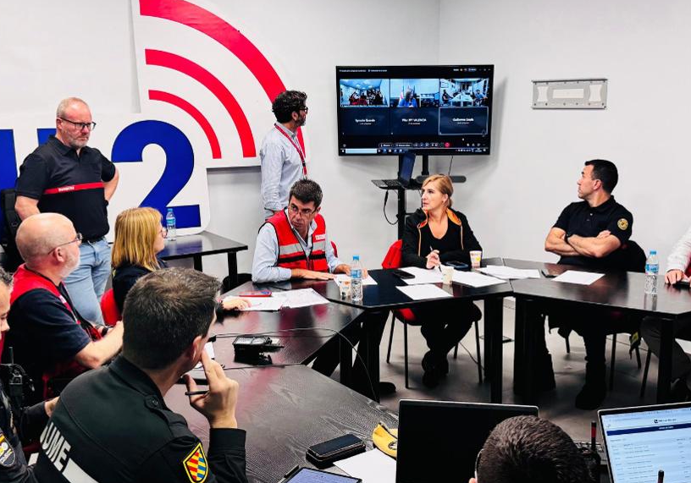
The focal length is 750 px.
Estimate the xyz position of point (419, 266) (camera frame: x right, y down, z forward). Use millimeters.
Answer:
(461, 155, 4729)

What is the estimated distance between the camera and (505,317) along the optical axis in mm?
6415

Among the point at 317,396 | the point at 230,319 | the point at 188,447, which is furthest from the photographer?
the point at 230,319

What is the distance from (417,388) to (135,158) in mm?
2668

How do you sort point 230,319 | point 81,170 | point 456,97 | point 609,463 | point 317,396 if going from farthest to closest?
point 456,97
point 81,170
point 230,319
point 317,396
point 609,463

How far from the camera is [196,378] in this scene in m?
2.82

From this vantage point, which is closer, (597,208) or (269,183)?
(597,208)

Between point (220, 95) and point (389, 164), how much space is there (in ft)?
5.76

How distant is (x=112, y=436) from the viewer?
1.50 metres

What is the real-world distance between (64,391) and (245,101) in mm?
4664

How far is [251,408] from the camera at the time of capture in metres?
2.57

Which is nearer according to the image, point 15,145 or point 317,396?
point 317,396

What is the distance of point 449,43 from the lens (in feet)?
23.2

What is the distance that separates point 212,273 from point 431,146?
85.7 inches

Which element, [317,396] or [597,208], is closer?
[317,396]

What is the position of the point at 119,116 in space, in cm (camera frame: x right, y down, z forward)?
(-166, -92, 543)

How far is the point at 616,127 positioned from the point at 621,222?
1.28 metres

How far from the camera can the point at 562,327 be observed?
4.86 metres

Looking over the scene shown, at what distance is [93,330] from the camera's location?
10.1 ft

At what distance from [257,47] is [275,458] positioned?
448 cm

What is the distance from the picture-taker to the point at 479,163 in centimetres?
686

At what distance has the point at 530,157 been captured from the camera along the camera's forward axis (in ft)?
21.1

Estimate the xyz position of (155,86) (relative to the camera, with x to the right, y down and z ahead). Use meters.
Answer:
(-1.44, -1.17, 5.59)
